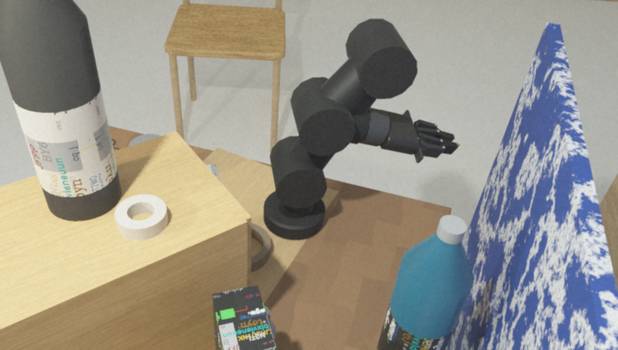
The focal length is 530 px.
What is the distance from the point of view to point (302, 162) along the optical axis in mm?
894

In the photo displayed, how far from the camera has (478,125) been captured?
2.509 m

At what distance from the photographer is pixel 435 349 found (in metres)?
0.675

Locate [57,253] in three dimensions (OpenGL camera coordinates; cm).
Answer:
(-28.3, -8.8, -59.9)

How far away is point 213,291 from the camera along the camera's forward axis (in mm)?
699

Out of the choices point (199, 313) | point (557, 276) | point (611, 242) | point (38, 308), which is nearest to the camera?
point (557, 276)

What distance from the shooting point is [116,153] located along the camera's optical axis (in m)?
0.742

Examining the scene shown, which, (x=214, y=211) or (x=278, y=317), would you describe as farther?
(x=278, y=317)

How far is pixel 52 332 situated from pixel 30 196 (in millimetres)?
188

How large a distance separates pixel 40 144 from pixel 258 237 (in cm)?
46.3

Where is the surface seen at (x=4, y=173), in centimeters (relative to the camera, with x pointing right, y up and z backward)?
(-115.0, 0.4, -200.2)

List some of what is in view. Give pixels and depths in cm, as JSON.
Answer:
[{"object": "bottle", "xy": [429, 291], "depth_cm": 60.7}]

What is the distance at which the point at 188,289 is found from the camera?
2.180 ft

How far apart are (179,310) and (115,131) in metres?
0.638

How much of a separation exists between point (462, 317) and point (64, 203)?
0.676 m

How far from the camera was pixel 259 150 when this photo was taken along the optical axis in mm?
2230

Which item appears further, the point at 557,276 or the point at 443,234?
the point at 443,234

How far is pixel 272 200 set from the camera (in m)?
1.002
